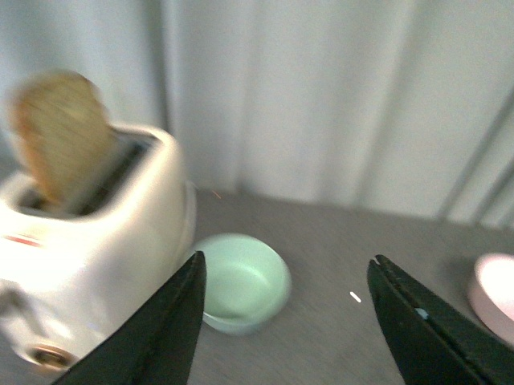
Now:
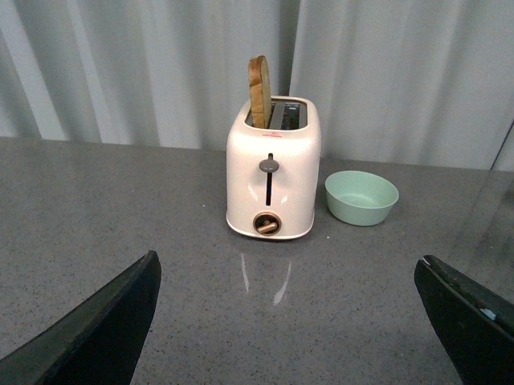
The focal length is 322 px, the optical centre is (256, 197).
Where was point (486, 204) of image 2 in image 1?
hidden
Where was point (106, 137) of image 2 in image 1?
out of view
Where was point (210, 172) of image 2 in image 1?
hidden
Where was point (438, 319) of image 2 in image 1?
on the gripper
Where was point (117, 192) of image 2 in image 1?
out of view
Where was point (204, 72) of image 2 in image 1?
[56, 68]
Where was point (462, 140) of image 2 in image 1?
[405, 185]
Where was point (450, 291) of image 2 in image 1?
on the gripper
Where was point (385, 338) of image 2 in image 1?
out of view
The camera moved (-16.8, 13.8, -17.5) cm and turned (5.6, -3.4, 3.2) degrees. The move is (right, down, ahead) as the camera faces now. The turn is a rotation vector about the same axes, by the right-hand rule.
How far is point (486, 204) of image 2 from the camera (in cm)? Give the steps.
In image 1: hidden, so can't triangulate
Depth: about 58.5 cm
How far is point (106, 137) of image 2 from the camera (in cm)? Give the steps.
In image 1: out of view, so can't triangulate
Depth: about 77.0 cm
